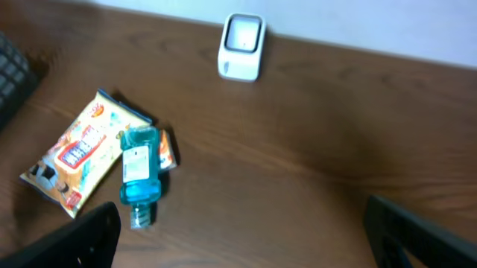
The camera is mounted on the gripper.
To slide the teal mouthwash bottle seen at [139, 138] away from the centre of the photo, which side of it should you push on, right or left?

right

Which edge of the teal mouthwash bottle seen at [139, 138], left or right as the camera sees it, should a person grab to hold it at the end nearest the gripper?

right

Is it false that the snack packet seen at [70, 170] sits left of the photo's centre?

no

